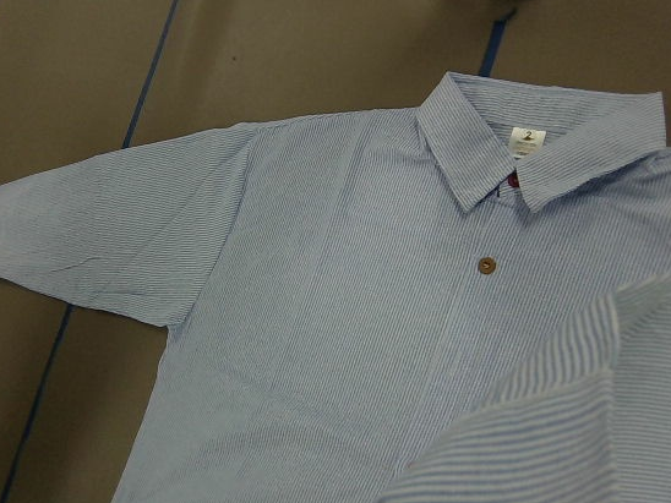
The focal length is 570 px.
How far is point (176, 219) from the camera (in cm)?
61.0
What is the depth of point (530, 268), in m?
0.428
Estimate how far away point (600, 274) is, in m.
0.406
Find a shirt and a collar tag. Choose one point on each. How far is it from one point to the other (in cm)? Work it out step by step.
Shirt: at (349, 272), depth ≈ 49.9 cm
Collar tag: at (525, 141), depth ≈ 45.0 cm
Gap across the image ≈ 17.4 cm
Depth gap = 49.9 - 45.0 = 4.9 cm
Distance = sqrt(gap across the image^2 + depth gap^2) = sqrt(17.4^2 + 4.9^2) = 18.1 cm
